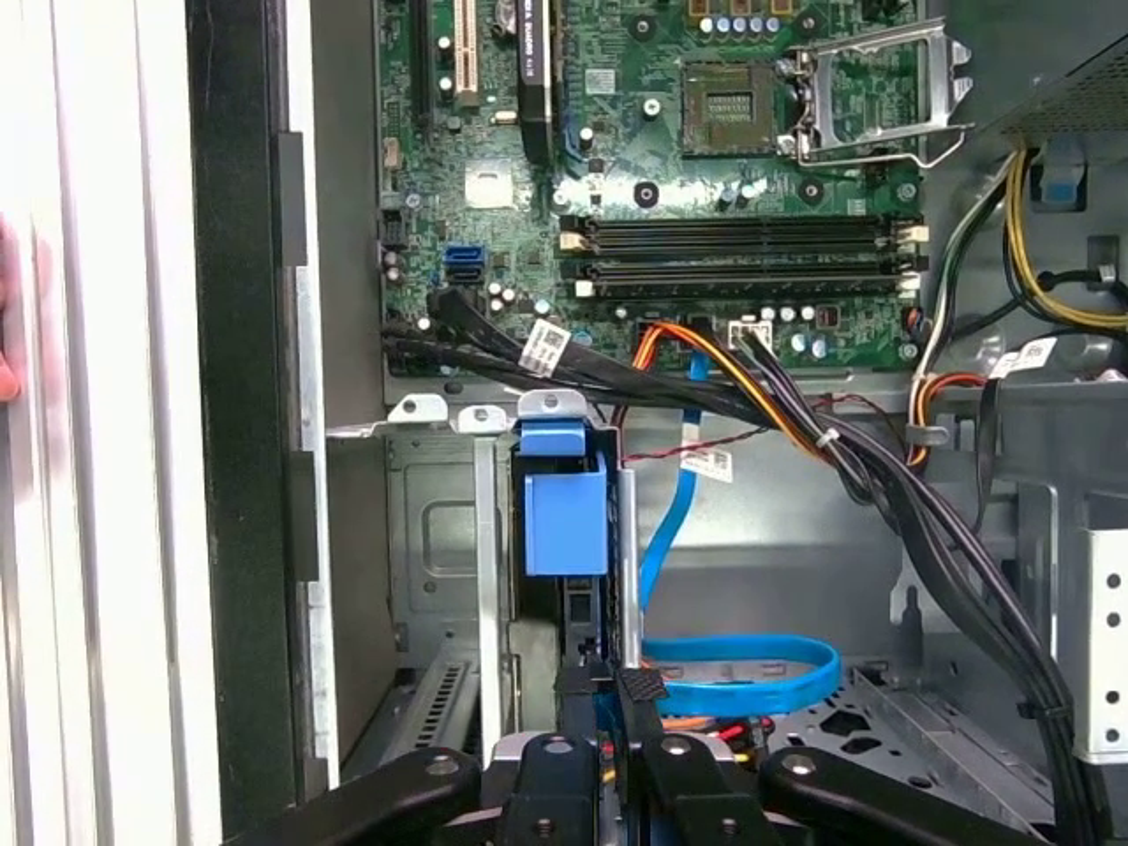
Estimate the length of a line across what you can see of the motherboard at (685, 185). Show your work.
Physical size ≈ 24.5 cm
Endpoints: (381, 185), (919, 185)
Apparent size = 919 − 381 = 538 px
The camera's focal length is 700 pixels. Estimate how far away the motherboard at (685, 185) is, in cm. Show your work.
Distance from the camera = focal length × physical size ÷ apparent size = 700 × 24.5 ÷ 538 = 31.9 cm
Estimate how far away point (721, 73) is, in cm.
31.5
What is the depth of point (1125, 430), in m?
0.206
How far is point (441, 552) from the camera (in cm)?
33.7
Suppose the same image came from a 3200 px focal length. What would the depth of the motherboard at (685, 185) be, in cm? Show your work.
Distance from the camera = focal length × physical size ÷ apparent size = 3200 × 24.5 ÷ 538 = 145.7 cm
